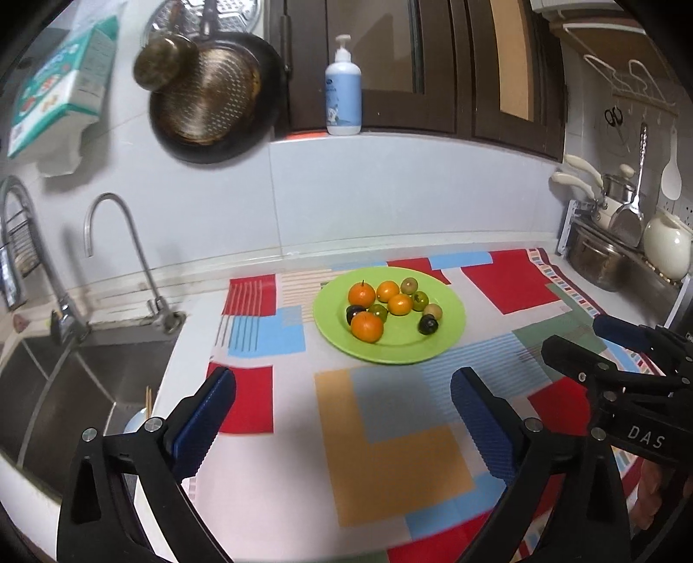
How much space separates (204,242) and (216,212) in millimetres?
61

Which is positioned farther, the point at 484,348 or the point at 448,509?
the point at 484,348

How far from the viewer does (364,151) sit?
38.7 cm

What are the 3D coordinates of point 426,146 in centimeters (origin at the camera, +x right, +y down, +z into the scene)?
(14.4, -25.6, 39.4)

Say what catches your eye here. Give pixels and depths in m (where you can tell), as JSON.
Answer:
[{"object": "soap bottle", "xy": [343, 91], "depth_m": 0.329}, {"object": "colourful mat", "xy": [390, 455], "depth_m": 0.214}, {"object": "pan", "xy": [212, 95], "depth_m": 0.258}, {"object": "sink", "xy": [65, 390]}, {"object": "green plate", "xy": [442, 342], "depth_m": 0.312}]

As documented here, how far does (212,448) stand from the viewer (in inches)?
8.24

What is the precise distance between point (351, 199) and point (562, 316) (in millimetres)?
436

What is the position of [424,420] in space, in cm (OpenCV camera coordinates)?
(8.3, 13.0, 24.2)

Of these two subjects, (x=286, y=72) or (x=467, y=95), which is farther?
(x=467, y=95)

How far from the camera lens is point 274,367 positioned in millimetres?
310

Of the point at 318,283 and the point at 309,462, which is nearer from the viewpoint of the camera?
the point at 309,462

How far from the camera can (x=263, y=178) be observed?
385 mm

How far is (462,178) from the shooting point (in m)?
0.436

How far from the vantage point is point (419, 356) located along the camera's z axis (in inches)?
11.60

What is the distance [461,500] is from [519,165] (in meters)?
0.595

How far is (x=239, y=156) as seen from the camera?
1.167ft

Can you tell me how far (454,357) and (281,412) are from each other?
0.219 meters

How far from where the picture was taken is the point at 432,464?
20.2cm
